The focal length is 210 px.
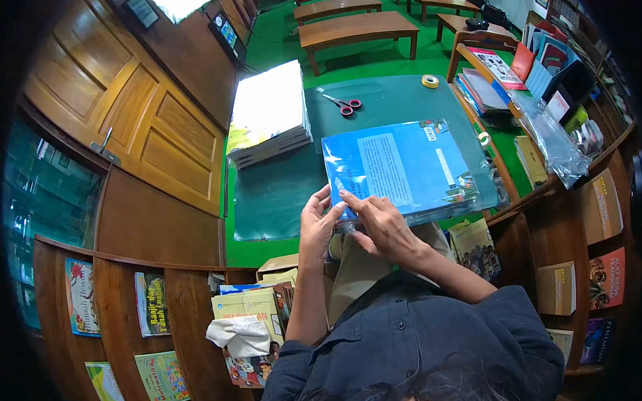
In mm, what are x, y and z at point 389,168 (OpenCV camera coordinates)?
(138, -65, 407)

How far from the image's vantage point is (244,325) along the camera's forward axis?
46.1cm

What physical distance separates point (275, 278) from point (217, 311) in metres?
0.275

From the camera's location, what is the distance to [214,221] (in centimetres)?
121.5

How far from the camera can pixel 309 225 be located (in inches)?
12.95

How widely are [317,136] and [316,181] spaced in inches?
4.51

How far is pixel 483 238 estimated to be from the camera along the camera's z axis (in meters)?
0.747

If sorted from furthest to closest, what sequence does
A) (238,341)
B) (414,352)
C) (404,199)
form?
(238,341), (404,199), (414,352)

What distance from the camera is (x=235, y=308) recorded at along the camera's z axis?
0.502 metres

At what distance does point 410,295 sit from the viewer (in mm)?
314

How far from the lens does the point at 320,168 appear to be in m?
0.455

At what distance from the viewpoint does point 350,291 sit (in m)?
0.505

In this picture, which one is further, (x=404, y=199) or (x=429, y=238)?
(x=429, y=238)

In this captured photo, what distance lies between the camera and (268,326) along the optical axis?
1.536ft

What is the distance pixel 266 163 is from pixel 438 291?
0.457m

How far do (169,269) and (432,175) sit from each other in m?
0.825

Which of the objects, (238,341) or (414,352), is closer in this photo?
(414,352)

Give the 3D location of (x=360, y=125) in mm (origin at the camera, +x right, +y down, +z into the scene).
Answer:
(93, -178, 472)

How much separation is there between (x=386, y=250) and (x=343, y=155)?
0.722 ft

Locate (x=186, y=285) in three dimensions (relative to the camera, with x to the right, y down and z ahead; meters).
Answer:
(-0.505, 0.315, 0.620)

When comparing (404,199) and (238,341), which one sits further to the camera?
(238,341)

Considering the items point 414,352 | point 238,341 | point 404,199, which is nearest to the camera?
point 414,352

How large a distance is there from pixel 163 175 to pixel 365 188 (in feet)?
3.448
